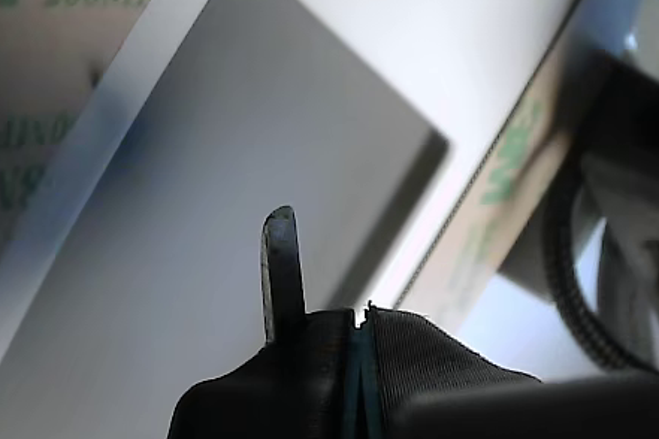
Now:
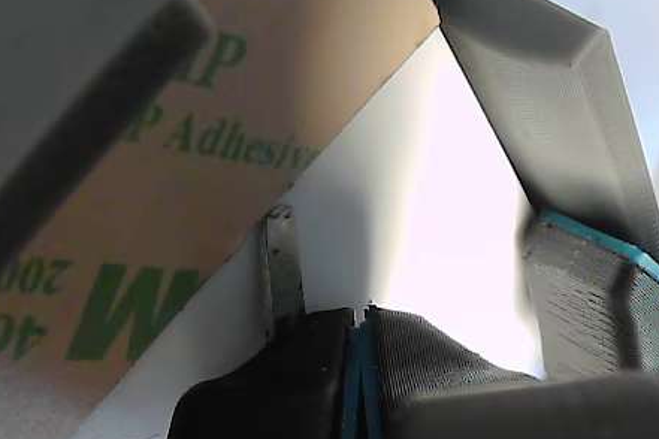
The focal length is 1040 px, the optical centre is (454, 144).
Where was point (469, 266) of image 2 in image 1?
out of view
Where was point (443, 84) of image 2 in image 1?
out of view
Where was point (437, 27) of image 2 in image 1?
out of view
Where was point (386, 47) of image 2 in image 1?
out of view
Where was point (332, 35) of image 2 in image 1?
out of view
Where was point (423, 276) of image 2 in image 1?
out of view
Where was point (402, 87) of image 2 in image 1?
out of view
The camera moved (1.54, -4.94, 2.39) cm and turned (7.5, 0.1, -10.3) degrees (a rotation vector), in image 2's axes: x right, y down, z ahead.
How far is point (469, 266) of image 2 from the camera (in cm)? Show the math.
In image 1: out of view, so can't triangulate
Depth ≈ 14.6 cm
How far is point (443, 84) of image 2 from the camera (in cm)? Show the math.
In image 1: out of view, so can't triangulate
Depth ≈ 12.0 cm
